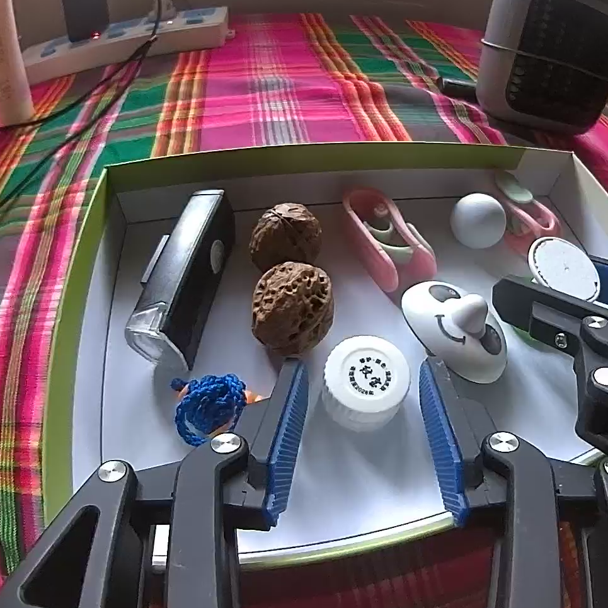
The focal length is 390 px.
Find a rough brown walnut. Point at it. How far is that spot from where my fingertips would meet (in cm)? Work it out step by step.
Where the fingertips would meet: pixel (362, 370), depth ≈ 13.1 cm
Rough brown walnut: pixel (294, 300), depth ≈ 11.8 cm
Ahead = object depth − fingertip depth = 11.8 − 13.1 = -1.3 cm
Right of the fingertips ≈ -2.1 cm
Down from the fingertips ≈ -2.5 cm
Total distance = √(ahead² + right² + down²) = √((-1.3)² + (-2.1)² + (-2.5)²) = 3.5 cm
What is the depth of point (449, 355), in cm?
12.2
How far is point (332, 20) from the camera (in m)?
0.40
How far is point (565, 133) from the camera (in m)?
0.28
